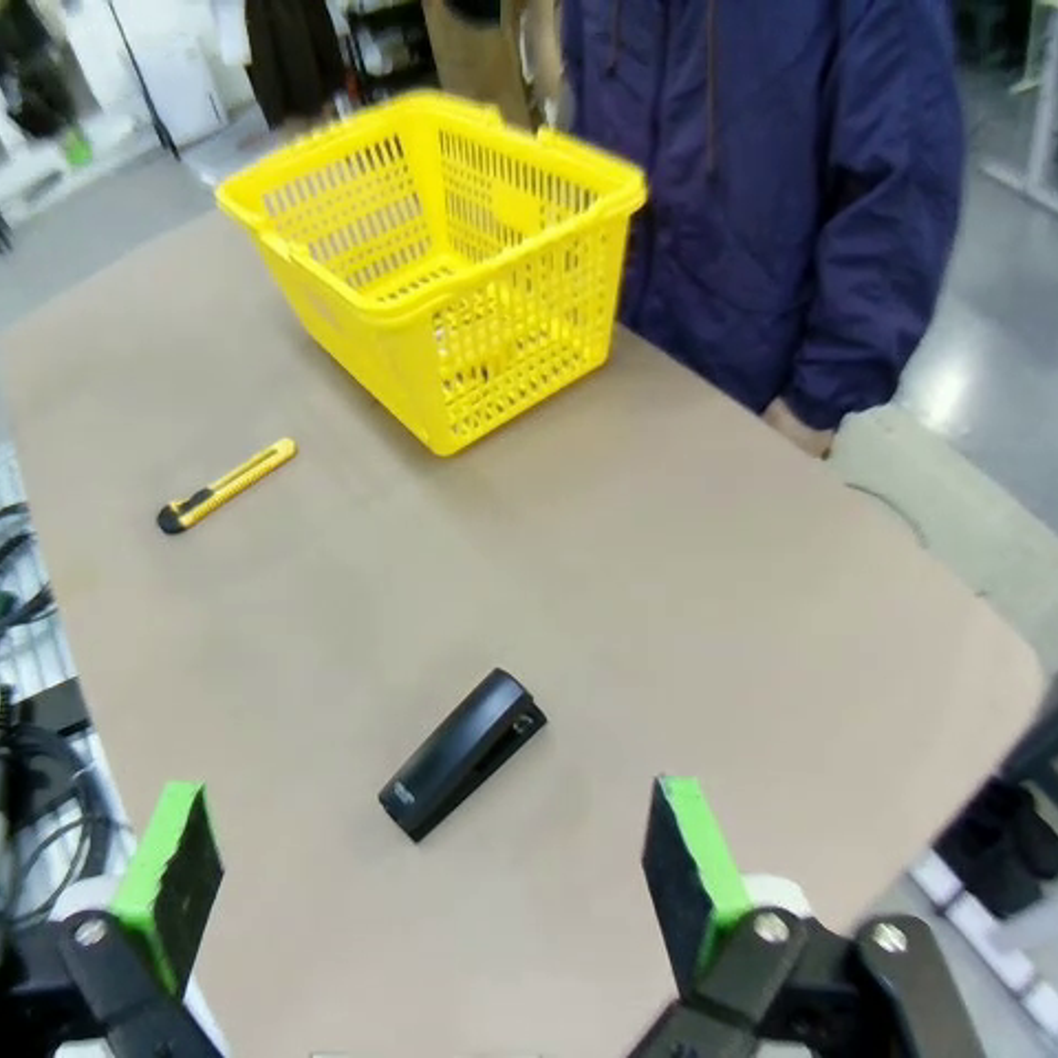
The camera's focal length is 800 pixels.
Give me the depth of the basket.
86.2 centimetres
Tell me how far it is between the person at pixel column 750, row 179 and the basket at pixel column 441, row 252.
35.5 centimetres
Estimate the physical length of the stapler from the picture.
11.4 centimetres
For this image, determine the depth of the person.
65.2 centimetres
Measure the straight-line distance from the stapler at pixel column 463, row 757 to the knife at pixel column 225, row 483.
36.6 centimetres
